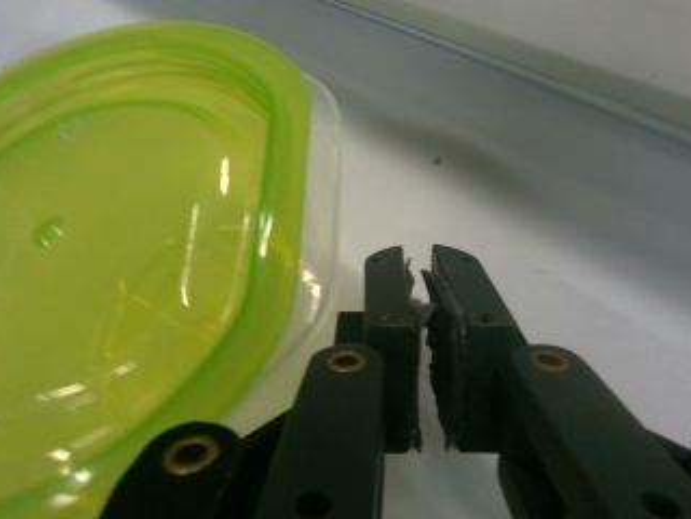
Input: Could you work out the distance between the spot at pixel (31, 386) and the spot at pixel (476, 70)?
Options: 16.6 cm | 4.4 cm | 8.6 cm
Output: 16.6 cm
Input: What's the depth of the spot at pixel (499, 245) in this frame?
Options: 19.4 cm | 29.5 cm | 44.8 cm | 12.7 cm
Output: 12.7 cm
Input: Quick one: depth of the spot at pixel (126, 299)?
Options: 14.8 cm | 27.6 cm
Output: 14.8 cm
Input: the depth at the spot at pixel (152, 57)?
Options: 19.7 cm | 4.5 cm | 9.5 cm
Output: 19.7 cm
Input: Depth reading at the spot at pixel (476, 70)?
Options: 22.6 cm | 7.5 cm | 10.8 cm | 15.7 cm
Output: 15.7 cm
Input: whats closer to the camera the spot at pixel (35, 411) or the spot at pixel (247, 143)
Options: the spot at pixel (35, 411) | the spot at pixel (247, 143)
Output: the spot at pixel (35, 411)
